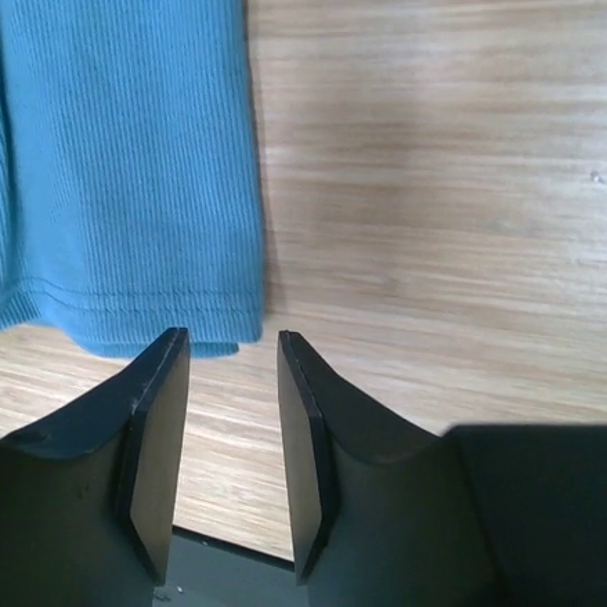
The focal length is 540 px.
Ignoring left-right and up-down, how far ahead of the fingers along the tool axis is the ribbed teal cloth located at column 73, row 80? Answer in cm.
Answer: Something like 6.6 centimeters.
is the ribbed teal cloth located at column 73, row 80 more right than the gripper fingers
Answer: no
